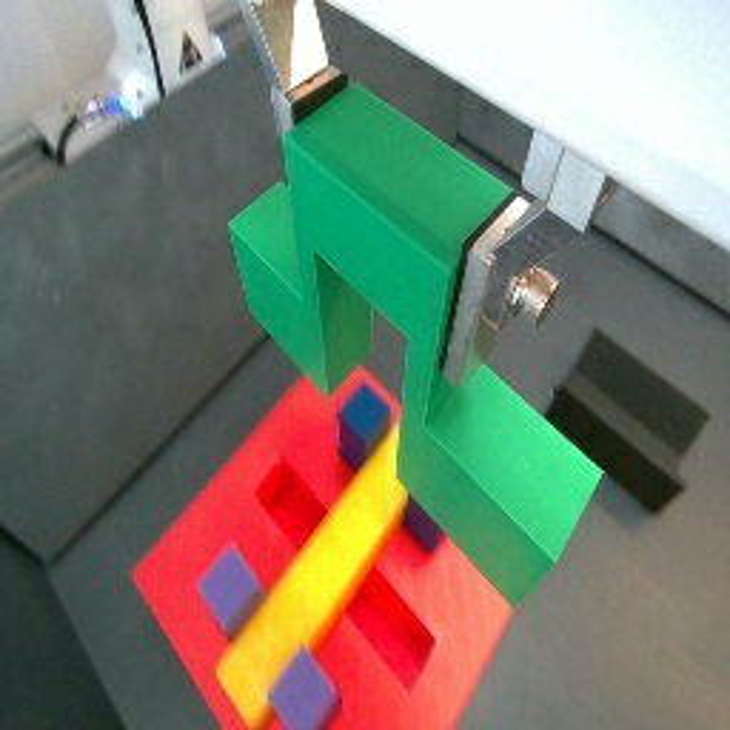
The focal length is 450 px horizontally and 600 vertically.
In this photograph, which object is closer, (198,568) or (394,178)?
(394,178)

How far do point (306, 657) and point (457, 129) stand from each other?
587 mm

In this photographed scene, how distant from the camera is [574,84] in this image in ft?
0.206

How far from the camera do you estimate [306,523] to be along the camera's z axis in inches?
16.02

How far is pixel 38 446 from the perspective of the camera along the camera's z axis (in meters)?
0.384

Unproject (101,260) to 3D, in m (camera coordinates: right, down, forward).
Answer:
(-0.233, -0.074, 0.405)

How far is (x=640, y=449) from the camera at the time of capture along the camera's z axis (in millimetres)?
392

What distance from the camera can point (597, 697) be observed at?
0.352 meters

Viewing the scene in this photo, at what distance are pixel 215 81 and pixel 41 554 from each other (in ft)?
1.216

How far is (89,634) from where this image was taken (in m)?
0.376

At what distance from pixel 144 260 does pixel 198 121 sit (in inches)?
4.63

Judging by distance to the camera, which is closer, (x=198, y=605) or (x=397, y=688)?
(x=397, y=688)

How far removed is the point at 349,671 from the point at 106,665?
209 millimetres

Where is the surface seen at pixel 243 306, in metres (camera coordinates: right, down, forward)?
(-0.122, -0.050, 0.485)

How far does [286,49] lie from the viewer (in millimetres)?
143

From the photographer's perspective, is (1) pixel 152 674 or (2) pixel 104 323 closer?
(1) pixel 152 674

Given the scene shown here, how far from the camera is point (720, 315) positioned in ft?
1.693
